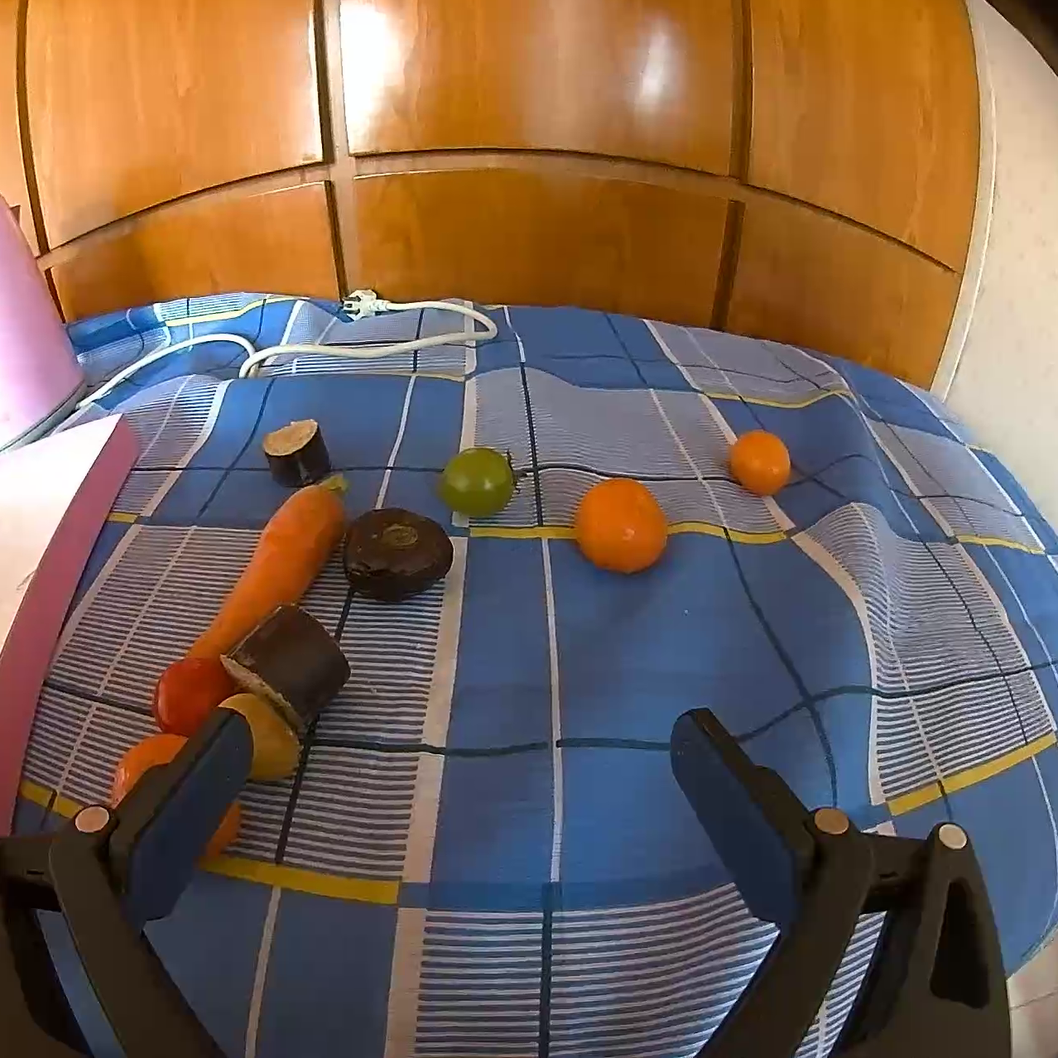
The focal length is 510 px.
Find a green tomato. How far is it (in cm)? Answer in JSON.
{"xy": [478, 484], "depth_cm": 22.3}
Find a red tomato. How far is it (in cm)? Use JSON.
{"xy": [192, 685], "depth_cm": 14.5}
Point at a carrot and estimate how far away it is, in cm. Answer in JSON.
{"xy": [303, 532], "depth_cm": 20.0}
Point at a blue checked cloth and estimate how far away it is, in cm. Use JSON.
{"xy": [482, 865], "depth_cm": 12.3}
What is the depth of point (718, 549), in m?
0.219
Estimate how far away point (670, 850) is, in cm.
12.1
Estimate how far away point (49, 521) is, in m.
0.236
